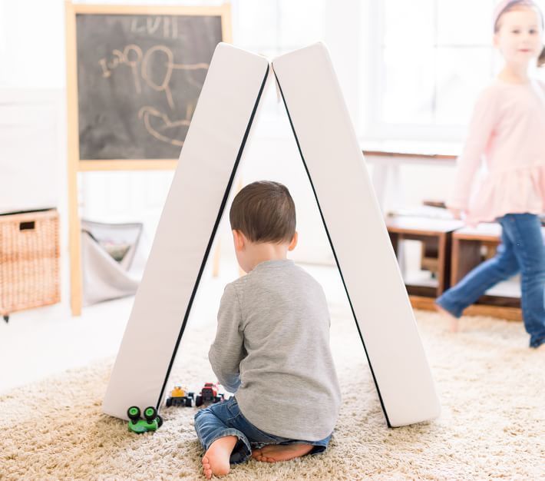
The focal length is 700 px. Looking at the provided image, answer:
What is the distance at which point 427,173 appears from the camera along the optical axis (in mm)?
3463

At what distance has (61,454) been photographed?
1.60 meters

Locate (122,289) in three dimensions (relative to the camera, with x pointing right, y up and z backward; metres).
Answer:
(-0.66, -0.21, -3.08)

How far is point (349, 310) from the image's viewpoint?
2844 millimetres

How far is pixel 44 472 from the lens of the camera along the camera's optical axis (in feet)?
4.99

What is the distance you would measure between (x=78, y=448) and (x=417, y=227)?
1.73m

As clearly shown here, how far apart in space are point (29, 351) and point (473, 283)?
62.5 inches

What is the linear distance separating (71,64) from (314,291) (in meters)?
1.75

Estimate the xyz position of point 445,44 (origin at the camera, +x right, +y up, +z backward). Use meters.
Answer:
(0.87, 0.98, -3.51)

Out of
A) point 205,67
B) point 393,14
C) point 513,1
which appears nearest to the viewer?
point 513,1

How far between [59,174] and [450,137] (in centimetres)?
187

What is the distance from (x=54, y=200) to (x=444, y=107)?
6.50 feet

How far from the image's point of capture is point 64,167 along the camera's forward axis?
2824 mm

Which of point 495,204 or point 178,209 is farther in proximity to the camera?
point 495,204

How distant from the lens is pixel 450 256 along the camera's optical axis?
292cm

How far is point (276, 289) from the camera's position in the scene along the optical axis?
1.54 metres

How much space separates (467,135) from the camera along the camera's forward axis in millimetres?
2449

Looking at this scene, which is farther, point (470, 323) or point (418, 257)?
point (418, 257)

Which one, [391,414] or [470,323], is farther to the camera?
[470,323]

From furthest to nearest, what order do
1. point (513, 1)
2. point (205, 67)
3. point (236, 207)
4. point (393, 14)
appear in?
1. point (393, 14)
2. point (205, 67)
3. point (513, 1)
4. point (236, 207)

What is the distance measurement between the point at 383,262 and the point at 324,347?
25cm

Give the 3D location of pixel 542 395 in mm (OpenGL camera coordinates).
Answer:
(768, -440, -1993)

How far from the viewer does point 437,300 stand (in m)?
2.61
